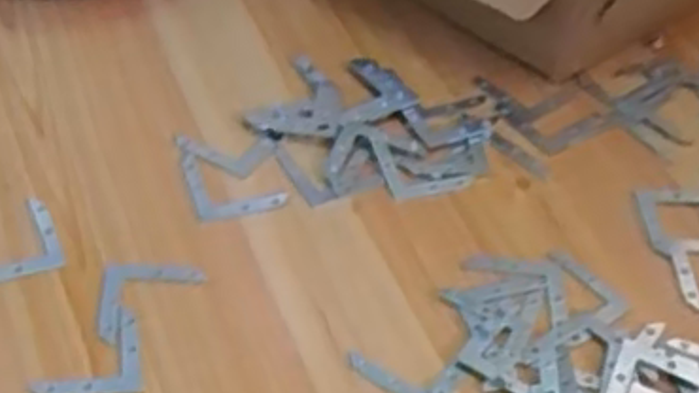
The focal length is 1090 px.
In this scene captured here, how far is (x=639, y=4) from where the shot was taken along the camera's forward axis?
0.583 m

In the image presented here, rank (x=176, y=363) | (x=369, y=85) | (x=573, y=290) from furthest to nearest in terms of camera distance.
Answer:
(x=369, y=85) → (x=573, y=290) → (x=176, y=363)

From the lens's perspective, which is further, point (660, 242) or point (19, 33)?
point (19, 33)

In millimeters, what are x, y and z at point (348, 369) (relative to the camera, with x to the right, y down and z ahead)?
(0, 69, 431)

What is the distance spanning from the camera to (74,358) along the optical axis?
41.6cm

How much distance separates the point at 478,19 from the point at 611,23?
73 mm

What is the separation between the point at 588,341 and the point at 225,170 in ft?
0.589

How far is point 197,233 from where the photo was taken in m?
0.475

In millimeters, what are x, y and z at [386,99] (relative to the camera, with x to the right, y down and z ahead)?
(19, -49, 558)

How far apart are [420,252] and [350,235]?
0.105 feet

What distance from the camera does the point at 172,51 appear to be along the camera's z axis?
569mm

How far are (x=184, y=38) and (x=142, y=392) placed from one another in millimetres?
233

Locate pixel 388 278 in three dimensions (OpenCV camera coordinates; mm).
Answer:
(17, 35, 467)

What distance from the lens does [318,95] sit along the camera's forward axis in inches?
21.78

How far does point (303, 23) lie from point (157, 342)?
0.799ft

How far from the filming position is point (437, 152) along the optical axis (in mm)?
536

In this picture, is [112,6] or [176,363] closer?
[176,363]

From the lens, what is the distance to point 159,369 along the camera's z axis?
0.418m

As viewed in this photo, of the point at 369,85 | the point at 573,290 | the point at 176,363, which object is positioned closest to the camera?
the point at 176,363

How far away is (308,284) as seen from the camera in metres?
0.458

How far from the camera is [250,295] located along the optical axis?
1.478 feet

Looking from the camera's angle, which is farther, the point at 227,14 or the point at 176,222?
the point at 227,14

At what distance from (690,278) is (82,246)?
26.7 cm
